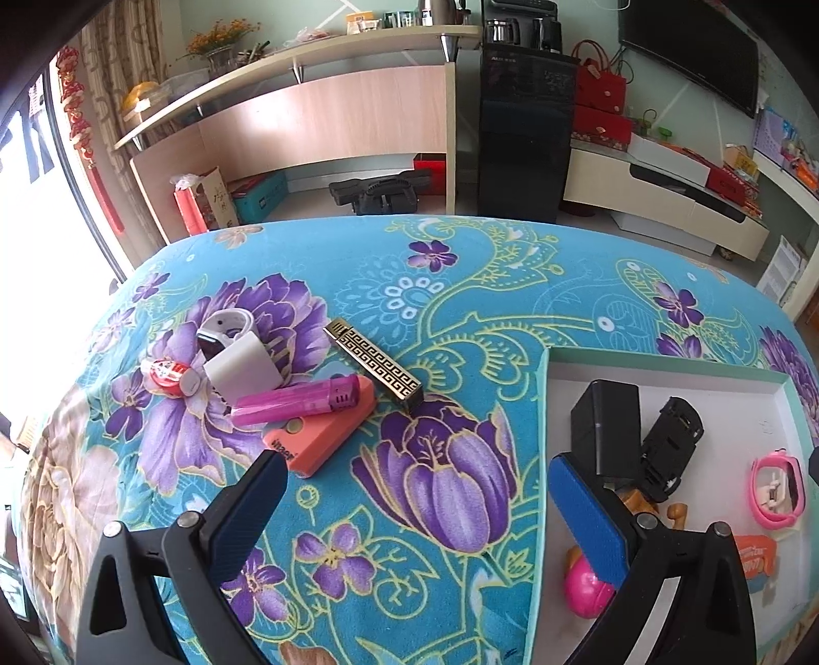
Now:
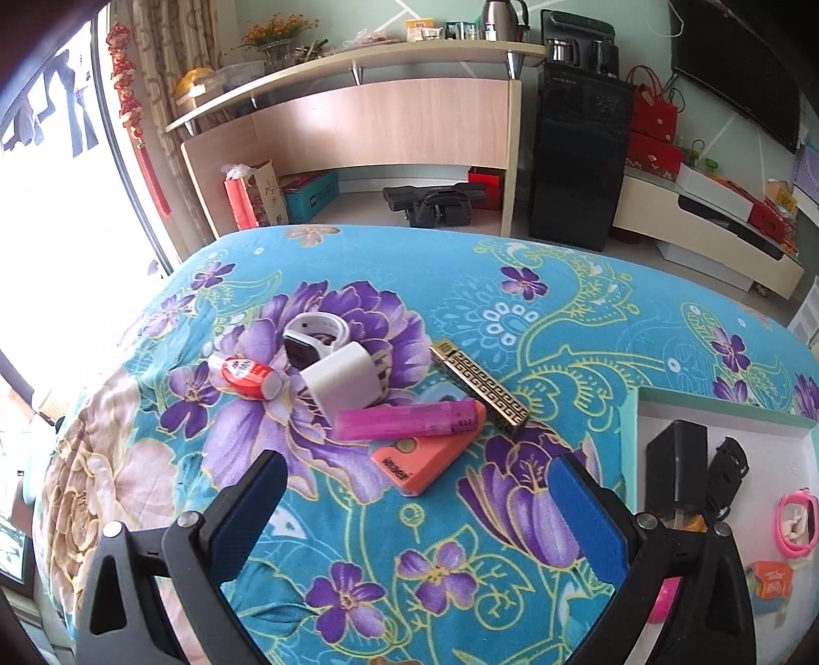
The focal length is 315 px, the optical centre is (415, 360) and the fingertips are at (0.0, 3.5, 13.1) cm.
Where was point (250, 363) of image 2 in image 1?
[171, 364]
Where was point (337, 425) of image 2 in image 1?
[233, 412]
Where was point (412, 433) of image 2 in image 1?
[296, 413]
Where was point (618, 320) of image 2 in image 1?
[537, 282]
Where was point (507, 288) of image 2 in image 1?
[412, 263]
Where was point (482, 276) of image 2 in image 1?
[388, 254]
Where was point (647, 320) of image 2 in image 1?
[573, 280]
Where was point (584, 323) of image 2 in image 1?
[496, 288]
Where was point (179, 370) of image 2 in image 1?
[119, 379]
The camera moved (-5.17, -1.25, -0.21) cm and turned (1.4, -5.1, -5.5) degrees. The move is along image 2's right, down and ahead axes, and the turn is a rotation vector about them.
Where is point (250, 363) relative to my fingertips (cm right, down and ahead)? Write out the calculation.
Same point in image 1: (171, 364)
Lens distortion: too large to triangulate
Estimated depth ~ 21.9 cm
Right of the camera ~ -12.7 cm
Down from the camera ~ 0.2 cm
Offset = (right, down, depth) - fingertips = (-12.7, 0.2, 21.9) - (0.0, 3.5, 13.1) = (-12.7, -3.3, 8.8) cm
Between the fingers? no
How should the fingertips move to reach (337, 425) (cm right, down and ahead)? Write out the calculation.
Same point in image 1: (233, 412)
Lens distortion: too large to triangulate
Estimated depth ~ 17.3 cm
Right of the camera ~ -4.4 cm
Down from the camera ~ 3.7 cm
Offset = (right, down, depth) - fingertips = (-4.4, 3.7, 17.3) - (0.0, 3.5, 13.1) = (-4.4, 0.2, 4.2) cm
Between the fingers? no
